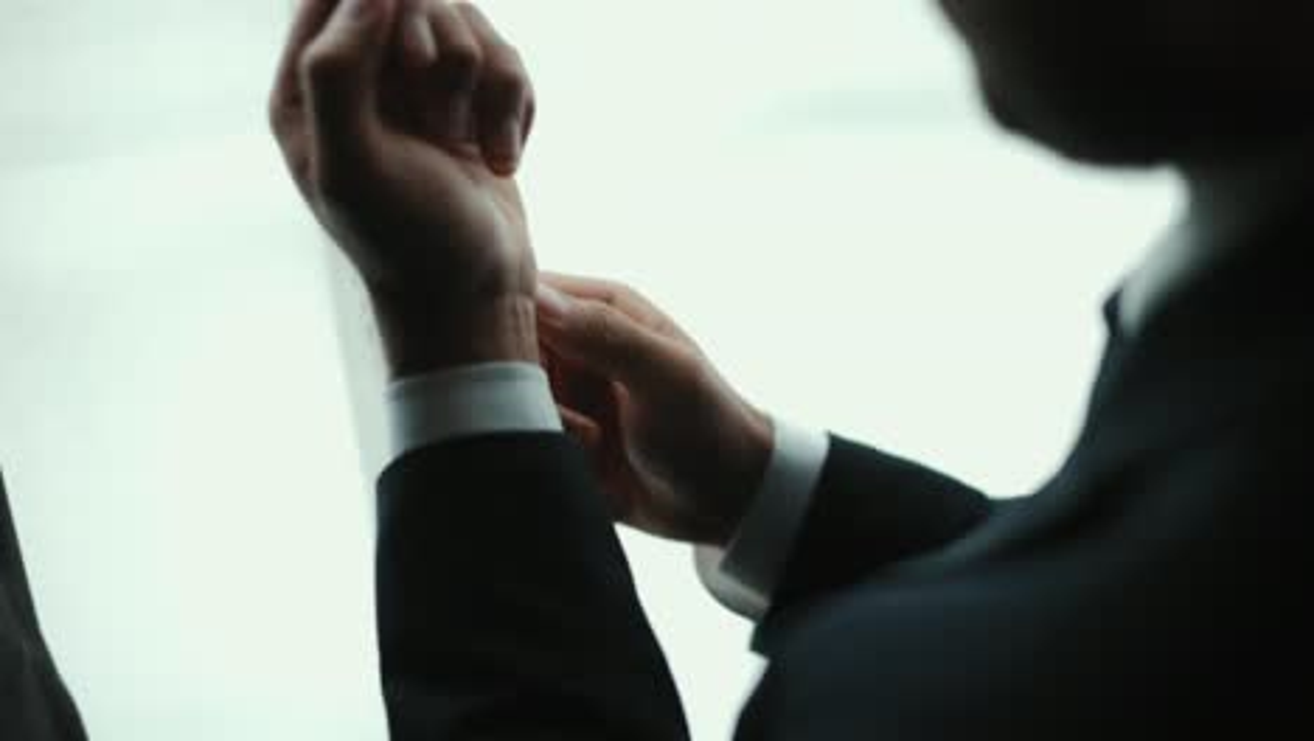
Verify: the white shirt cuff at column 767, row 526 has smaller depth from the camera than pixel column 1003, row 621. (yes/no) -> No.
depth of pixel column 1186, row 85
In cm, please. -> 84.6 cm.
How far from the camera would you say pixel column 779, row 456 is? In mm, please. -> 1194 mm.
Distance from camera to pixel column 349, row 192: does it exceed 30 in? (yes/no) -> Yes.
